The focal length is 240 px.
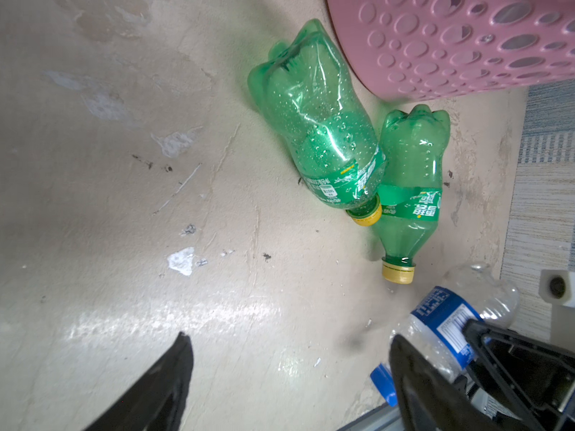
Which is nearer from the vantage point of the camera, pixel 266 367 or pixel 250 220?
pixel 250 220

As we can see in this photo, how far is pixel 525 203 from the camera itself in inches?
22.86

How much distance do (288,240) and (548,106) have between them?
0.772 meters

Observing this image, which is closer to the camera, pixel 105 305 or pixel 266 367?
pixel 105 305

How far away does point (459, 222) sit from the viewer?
0.408m

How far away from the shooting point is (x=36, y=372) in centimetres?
12.8

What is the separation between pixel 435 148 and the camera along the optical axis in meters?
0.220

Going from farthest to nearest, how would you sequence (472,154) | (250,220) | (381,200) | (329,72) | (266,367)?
(472,154) > (381,200) > (266,367) > (250,220) > (329,72)

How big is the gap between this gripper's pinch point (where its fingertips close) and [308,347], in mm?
158

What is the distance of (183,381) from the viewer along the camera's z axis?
0.281 ft

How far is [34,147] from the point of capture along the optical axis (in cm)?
11.7

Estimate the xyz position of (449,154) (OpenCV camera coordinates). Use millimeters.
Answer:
(246, -87, 361)

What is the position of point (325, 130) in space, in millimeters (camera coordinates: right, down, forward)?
(23, -49, 146)

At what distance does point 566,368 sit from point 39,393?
0.353m

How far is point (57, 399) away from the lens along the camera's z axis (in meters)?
0.134

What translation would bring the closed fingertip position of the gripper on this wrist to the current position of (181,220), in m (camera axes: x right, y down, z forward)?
(-0.070, -0.045, 0.063)

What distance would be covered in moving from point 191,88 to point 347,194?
0.123 meters

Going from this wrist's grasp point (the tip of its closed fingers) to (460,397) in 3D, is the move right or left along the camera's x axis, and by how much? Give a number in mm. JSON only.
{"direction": "right", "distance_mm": 48}

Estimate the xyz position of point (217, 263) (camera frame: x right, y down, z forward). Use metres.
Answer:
(-0.050, 0.031, 0.175)

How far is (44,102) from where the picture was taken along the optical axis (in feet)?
0.384

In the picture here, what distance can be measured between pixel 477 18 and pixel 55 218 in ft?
0.832

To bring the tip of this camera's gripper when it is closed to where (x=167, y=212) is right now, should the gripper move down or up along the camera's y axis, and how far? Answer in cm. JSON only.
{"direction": "up", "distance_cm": 5.0}

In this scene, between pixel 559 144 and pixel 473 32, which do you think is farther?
pixel 559 144

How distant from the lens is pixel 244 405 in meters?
0.201

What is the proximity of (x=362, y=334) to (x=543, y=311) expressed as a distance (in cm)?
56.0

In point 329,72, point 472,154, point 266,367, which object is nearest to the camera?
point 329,72

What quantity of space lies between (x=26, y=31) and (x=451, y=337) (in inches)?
13.44
